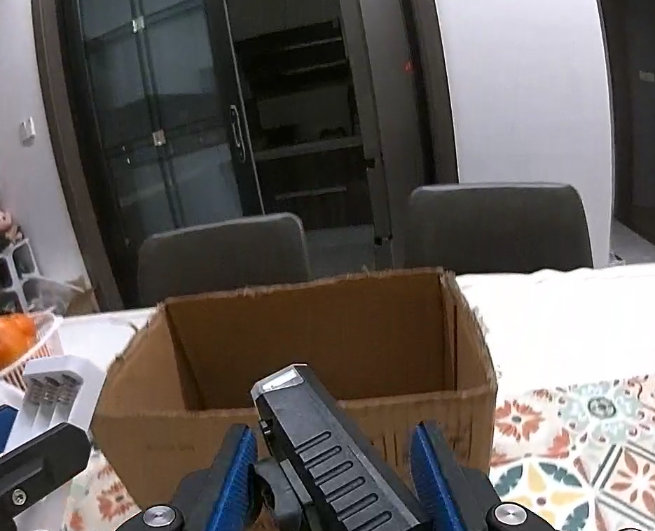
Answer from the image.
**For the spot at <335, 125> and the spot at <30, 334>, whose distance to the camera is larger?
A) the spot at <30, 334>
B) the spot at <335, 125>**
B) the spot at <335, 125>

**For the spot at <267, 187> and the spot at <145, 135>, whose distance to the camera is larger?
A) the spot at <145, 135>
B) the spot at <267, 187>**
B) the spot at <267, 187>

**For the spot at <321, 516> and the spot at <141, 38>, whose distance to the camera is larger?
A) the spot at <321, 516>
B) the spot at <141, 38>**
B) the spot at <141, 38>

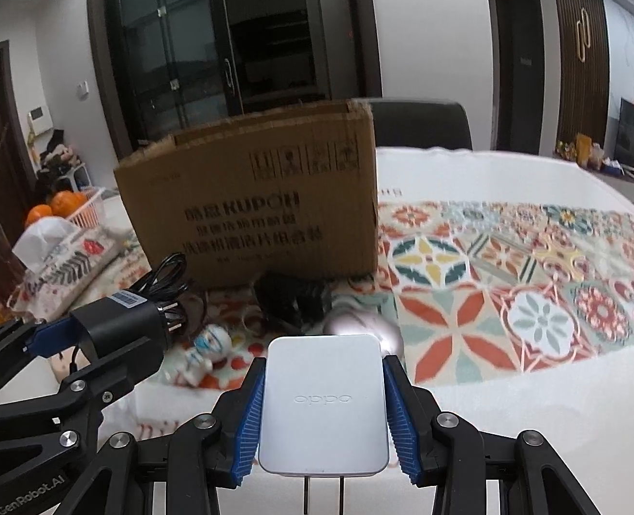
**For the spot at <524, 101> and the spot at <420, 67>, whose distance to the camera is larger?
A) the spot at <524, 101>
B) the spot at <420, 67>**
A) the spot at <524, 101>

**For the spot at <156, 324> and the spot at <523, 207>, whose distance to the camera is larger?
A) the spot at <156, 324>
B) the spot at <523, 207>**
B) the spot at <523, 207>

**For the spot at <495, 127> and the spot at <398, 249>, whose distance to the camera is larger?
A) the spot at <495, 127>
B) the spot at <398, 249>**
A) the spot at <495, 127>

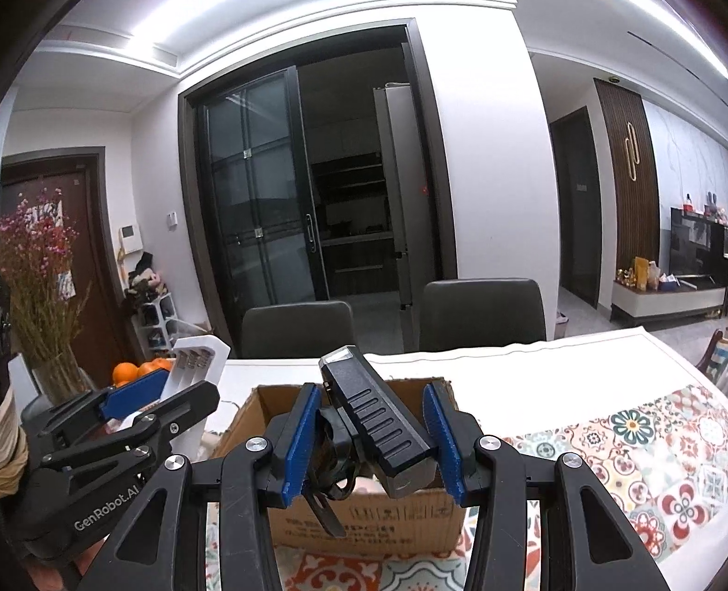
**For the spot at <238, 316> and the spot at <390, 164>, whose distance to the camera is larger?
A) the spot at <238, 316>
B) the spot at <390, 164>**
A) the spot at <238, 316>

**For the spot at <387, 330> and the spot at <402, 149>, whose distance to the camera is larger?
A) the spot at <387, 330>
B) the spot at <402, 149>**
A) the spot at <387, 330>

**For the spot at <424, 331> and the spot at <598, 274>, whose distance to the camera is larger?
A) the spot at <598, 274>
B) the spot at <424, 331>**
A) the spot at <598, 274>

